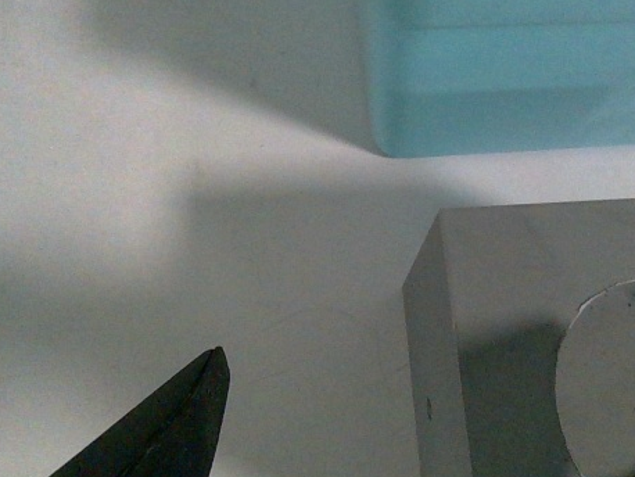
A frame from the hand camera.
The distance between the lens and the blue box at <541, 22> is 12.7cm.
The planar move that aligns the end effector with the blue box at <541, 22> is 2.6cm to the right and 4.9cm up.
